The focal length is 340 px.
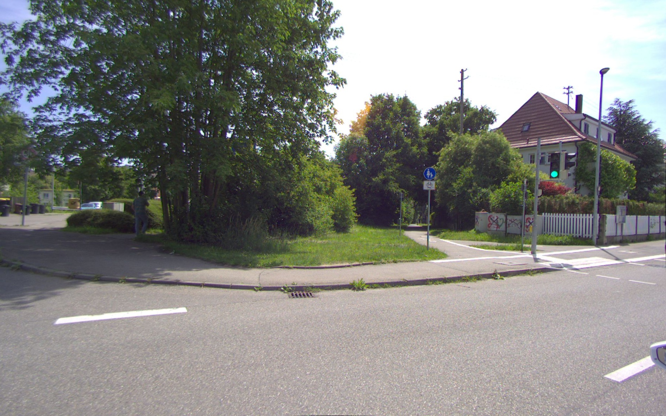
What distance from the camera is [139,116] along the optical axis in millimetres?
8900

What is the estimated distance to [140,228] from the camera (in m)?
13.9

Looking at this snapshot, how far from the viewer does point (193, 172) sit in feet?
34.2

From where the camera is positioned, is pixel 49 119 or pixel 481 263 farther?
pixel 49 119

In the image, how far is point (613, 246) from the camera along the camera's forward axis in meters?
15.5

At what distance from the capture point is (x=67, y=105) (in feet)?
31.8

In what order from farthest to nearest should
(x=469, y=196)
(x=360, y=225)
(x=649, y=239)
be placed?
(x=360, y=225) > (x=469, y=196) > (x=649, y=239)

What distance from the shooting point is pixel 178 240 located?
12355 millimetres

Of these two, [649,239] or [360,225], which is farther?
[360,225]

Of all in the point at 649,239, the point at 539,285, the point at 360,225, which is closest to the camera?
the point at 539,285

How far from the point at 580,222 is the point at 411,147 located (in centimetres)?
2275

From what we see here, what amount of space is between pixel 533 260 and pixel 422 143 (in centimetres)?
3078

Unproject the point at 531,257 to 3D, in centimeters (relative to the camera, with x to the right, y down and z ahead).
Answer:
(663, 151, 1157)

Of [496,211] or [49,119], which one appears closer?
[49,119]

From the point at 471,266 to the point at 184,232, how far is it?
32.5ft

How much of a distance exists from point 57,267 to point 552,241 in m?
19.2

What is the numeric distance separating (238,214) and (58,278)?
6.91m

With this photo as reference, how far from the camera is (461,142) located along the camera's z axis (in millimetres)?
29324

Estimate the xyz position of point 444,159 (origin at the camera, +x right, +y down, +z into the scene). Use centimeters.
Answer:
(961, -427, 3008)

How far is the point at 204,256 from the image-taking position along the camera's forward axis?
9541 millimetres

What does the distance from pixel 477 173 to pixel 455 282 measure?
834 inches

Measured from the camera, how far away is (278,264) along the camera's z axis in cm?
856

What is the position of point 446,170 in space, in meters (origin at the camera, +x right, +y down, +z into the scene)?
(9.44, -3.29, 29.00)
